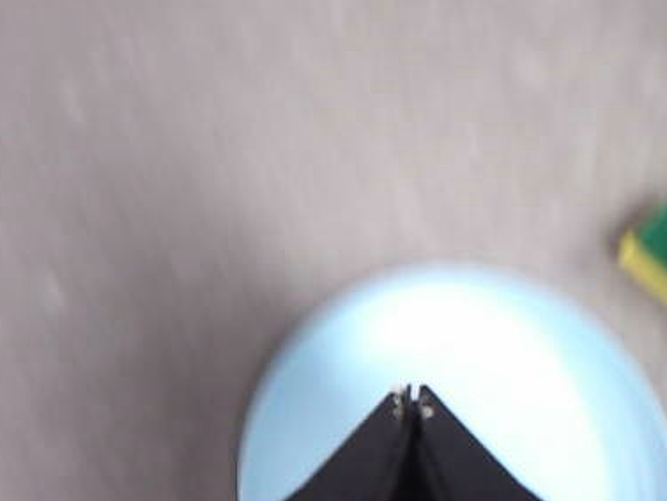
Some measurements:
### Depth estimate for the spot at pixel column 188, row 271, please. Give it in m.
about 0.459 m

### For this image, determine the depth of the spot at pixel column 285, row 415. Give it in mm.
about 403 mm

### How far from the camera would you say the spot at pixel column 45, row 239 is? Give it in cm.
about 47.2 cm

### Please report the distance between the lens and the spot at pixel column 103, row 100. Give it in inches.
about 20.8 in

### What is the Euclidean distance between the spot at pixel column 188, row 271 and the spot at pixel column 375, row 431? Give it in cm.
about 35.9 cm

